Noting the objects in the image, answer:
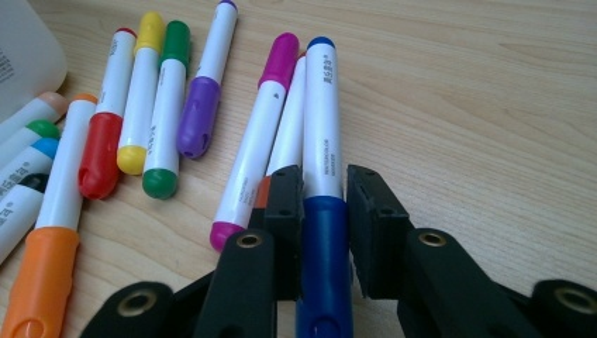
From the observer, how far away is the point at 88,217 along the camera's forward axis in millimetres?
142

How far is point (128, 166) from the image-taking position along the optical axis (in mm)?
144

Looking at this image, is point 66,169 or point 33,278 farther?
point 66,169

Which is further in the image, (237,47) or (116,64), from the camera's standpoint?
(237,47)

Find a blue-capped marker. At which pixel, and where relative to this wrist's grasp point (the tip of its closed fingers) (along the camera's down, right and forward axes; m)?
(323, 106), offset (-0.033, 0.001, 0.005)

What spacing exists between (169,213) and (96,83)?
0.121m

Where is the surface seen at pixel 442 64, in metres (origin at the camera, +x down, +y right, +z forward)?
(-0.061, 0.084, 0.176)

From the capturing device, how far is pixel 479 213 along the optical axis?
0.411ft

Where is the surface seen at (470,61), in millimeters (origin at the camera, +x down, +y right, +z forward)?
(-63, 100, 175)

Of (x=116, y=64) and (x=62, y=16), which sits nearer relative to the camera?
(x=116, y=64)

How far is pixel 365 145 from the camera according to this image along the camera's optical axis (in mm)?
150

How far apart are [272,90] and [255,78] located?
39 millimetres

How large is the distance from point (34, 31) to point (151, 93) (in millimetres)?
71

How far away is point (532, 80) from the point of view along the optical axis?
0.530 feet

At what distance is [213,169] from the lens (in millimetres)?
151

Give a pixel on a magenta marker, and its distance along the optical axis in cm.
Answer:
[256,133], 13.4 cm

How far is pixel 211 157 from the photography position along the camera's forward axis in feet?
0.509

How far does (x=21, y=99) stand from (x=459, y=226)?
0.231 m

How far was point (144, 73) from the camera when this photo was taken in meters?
0.174
